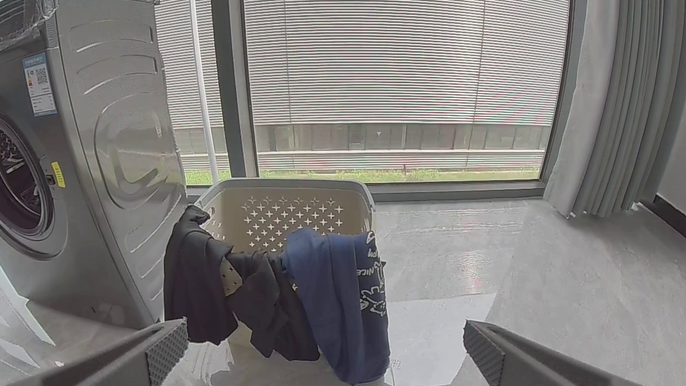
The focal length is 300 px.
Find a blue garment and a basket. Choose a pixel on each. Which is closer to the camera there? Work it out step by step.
Blue garment: pixel (334, 271), depth ~ 47.2 cm
Basket: pixel (254, 212), depth ~ 76.3 cm
Compare the depths: 47.2 < 76.3
Closer to the camera: blue garment
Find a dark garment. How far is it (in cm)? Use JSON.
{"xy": [265, 304], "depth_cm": 48.0}
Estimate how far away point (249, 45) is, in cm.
111.0
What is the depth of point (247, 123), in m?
1.17
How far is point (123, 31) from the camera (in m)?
0.57
